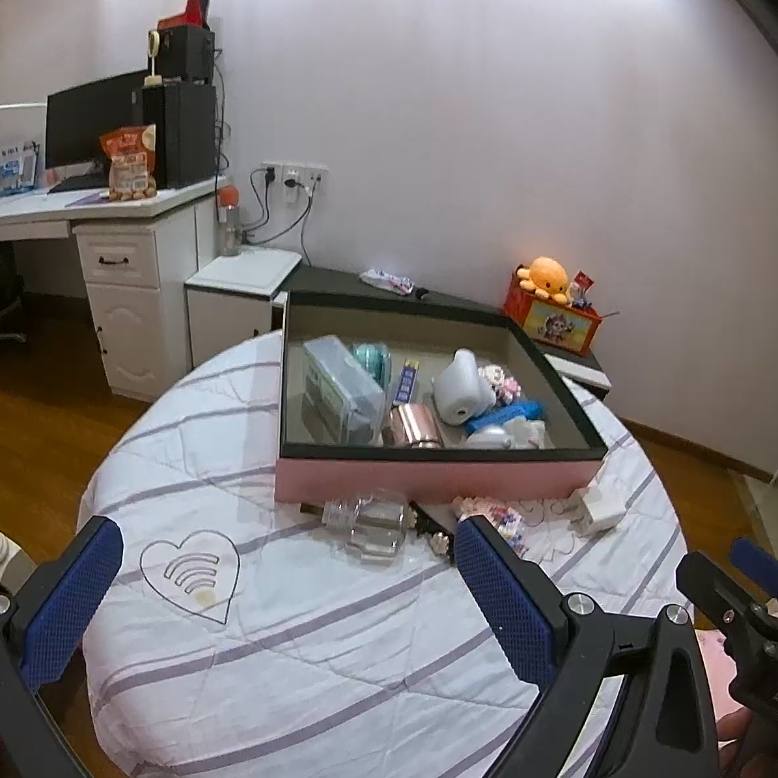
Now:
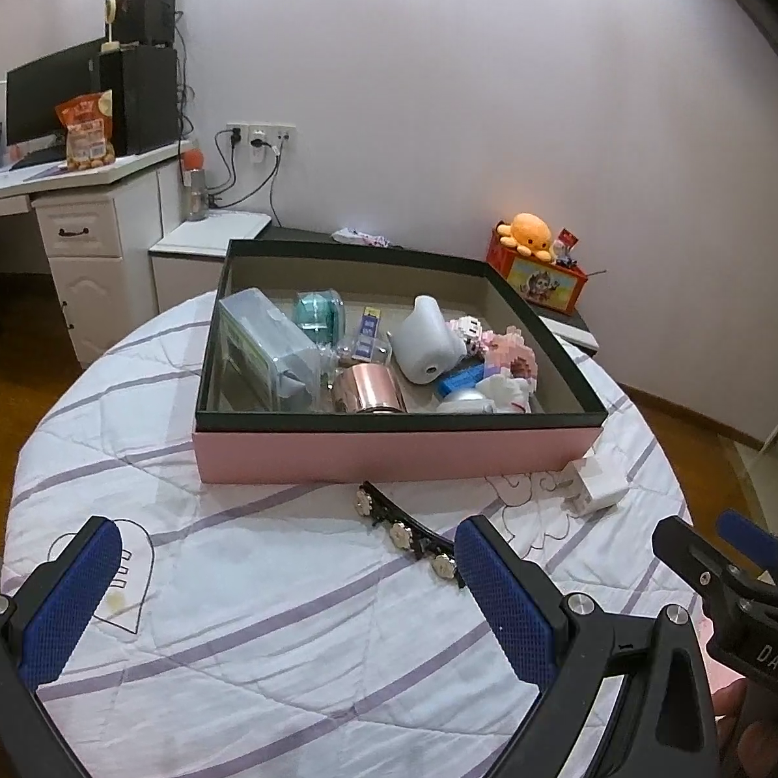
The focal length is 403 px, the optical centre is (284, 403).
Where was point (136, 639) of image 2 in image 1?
[225, 628]
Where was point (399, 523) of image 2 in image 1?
[438, 533]
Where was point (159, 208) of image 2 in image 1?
[195, 242]
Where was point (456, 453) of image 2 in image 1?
[482, 481]
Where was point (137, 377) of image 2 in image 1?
[212, 409]
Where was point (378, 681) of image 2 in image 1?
[422, 660]
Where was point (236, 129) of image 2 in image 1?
[271, 169]
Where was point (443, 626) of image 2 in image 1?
[470, 619]
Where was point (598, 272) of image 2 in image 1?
[612, 314]
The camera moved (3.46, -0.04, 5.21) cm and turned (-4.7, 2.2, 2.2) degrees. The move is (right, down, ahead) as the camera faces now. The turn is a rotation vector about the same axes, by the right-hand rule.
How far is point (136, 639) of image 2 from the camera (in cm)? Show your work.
Match in image 1: (225, 628)
Lens distortion: too large to triangulate
Estimated depth ≈ 16.3 cm
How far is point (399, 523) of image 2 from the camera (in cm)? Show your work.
Match in image 1: (438, 533)
Lens distortion: too large to triangulate
Estimated depth ≈ 21.3 cm
